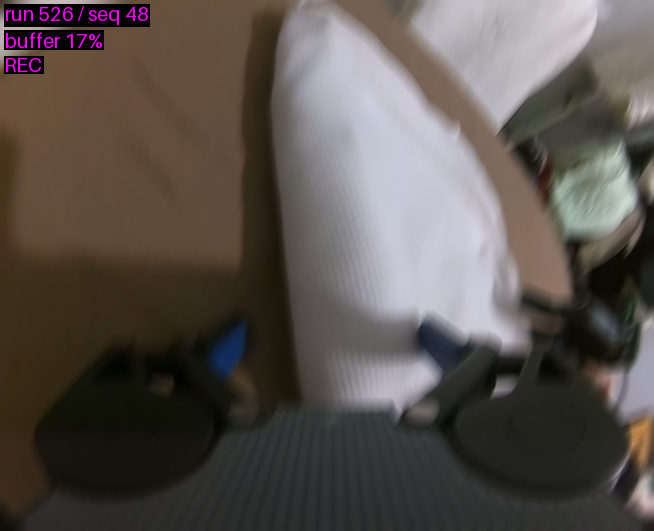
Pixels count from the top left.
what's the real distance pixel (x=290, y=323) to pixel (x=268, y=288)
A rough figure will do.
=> 0.02 m
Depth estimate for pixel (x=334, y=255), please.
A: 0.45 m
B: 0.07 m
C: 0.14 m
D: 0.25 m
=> C
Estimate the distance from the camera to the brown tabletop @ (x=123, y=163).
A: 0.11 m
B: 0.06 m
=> A
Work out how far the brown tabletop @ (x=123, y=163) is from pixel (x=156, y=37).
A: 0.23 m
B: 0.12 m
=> B
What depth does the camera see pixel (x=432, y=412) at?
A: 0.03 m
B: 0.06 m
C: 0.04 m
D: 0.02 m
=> B
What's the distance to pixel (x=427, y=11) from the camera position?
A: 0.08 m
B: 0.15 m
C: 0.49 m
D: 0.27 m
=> C
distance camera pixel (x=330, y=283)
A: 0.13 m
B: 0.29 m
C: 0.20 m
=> A
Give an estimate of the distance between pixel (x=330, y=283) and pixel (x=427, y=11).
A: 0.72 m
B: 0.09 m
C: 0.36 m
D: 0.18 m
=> A
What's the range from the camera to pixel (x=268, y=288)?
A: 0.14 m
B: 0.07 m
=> A
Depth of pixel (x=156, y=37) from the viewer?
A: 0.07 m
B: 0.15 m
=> B
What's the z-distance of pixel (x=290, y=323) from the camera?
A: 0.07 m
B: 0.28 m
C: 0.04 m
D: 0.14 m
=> D
